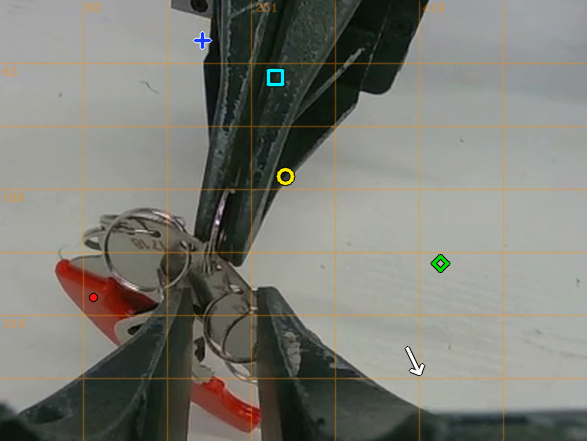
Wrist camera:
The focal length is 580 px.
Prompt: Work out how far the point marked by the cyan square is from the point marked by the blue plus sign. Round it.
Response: Measured point to point, the point marked by the cyan square and the point marked by the blue plus sign are 29 centimetres apart.

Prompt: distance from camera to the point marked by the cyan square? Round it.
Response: In this image, the depth of the point marked by the cyan square is roughly 13 centimetres.

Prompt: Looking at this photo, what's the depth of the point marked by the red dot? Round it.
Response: Relative to the camera, the point marked by the red dot sits at a depth of 18 centimetres.

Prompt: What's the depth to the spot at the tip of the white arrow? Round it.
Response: From where the picture was taken, the spot at the tip of the white arrow is about 27 centimetres away.

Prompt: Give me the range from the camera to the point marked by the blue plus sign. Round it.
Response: The distance from the camera to the point marked by the blue plus sign comes out to 40 centimetres.

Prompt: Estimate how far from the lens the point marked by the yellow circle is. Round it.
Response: The image puts the point marked by the yellow circle at a depth of 17 centimetres.

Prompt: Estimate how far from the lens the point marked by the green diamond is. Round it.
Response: In this image, the depth of the point marked by the green diamond is roughly 31 centimetres.

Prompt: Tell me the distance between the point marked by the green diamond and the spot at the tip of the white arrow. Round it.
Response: Measured point to point, the point marked by the green diamond and the spot at the tip of the white arrow are 6 centimetres apart.

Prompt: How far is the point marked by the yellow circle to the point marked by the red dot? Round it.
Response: distance from the point marked by the yellow circle to the point marked by the red dot is roughly 7 centimetres

